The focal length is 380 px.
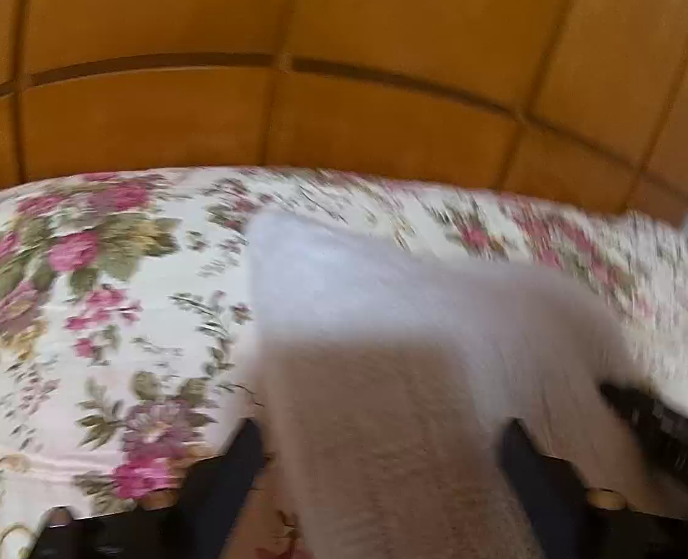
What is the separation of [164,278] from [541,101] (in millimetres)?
597

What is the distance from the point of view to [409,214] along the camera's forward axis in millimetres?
394

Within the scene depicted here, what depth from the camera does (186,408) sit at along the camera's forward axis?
0.17 metres

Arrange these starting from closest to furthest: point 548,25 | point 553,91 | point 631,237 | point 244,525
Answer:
1. point 244,525
2. point 548,25
3. point 553,91
4. point 631,237

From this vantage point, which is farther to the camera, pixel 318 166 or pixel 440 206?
pixel 318 166

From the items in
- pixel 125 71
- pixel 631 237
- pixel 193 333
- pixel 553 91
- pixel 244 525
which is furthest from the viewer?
pixel 631 237

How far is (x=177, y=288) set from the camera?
0.810 ft

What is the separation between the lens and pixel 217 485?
2.97 inches

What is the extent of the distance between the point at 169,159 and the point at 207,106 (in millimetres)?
89

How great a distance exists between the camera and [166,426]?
16.4 cm

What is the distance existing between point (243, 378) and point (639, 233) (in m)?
0.82

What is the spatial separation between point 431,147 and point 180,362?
0.48 m

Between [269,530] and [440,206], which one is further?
[440,206]

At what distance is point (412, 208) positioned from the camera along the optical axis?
41.0cm

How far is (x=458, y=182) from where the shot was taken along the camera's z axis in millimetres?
590

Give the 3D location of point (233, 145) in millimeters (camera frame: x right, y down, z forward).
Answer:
(-151, -184, 476)

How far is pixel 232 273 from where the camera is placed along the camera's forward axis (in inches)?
10.53

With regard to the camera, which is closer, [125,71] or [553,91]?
[125,71]

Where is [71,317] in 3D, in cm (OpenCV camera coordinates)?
(-19.0, 1.9, 21.2)

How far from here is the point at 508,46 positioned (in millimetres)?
448

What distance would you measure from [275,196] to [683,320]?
59.1 cm

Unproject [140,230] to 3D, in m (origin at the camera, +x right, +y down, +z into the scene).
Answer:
(-0.176, -0.046, 0.290)

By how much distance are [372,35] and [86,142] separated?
40.4 cm
